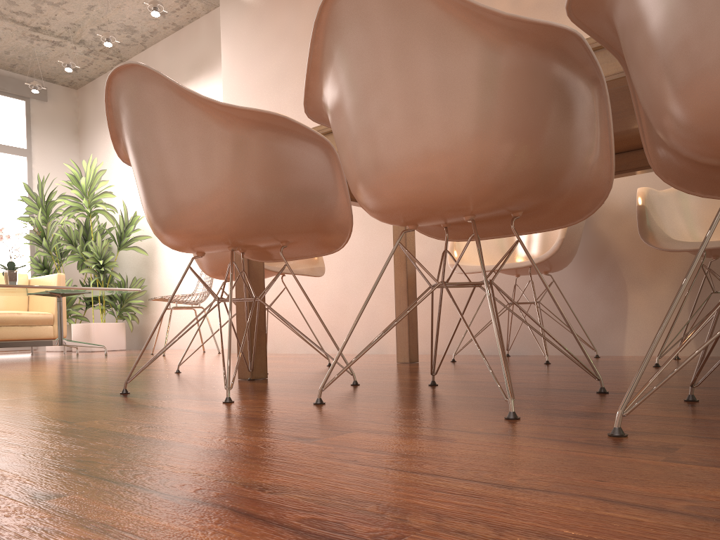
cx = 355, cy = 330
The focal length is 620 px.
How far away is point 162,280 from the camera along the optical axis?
6.92 metres

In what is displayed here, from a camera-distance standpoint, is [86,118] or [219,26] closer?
[219,26]

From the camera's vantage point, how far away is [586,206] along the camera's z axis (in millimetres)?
1474

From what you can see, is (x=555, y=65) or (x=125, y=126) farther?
(x=125, y=126)

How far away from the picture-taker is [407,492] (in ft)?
2.12

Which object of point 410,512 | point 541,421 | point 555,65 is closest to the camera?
point 410,512

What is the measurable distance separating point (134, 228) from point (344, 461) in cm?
666

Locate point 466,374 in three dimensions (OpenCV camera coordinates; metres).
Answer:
(0.39, 0.15, 2.17)

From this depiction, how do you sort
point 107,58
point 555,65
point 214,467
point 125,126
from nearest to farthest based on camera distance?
point 214,467, point 555,65, point 125,126, point 107,58

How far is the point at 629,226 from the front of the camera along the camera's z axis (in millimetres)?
2990

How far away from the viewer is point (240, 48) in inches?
191

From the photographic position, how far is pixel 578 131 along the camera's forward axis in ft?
4.40

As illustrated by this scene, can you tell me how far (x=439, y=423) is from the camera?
3.60 ft

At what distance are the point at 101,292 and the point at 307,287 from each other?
1962 mm

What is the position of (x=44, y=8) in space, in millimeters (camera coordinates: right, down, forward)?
(-3043, -3157, 6080)

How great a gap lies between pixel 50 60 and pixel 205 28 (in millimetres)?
2238

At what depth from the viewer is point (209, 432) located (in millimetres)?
1077

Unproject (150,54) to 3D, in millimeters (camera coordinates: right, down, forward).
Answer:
(-2307, -3101, 6978)

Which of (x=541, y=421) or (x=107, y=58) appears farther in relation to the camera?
(x=107, y=58)

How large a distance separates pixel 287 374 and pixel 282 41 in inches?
123

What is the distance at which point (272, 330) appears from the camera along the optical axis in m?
4.68

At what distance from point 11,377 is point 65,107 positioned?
6.53 metres

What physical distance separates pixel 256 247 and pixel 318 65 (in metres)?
0.64
